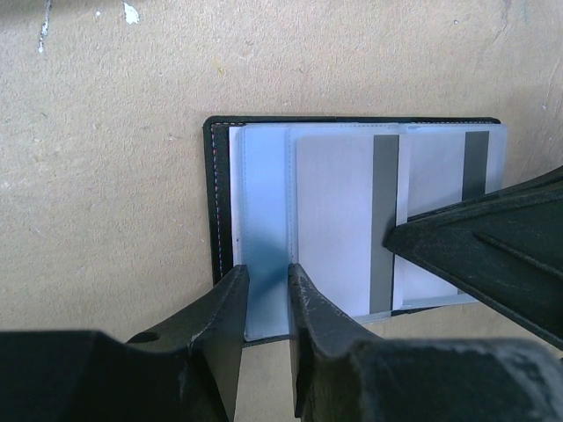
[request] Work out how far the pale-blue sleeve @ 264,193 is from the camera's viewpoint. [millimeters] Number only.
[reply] 144
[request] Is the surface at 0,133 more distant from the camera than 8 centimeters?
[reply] Yes.
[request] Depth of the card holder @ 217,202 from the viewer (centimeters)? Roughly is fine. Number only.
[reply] 14
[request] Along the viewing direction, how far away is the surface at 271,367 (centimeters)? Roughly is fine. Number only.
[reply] 17
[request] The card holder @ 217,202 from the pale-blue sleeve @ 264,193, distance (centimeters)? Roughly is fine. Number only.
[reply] 2
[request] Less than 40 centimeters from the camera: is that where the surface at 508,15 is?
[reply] Yes.
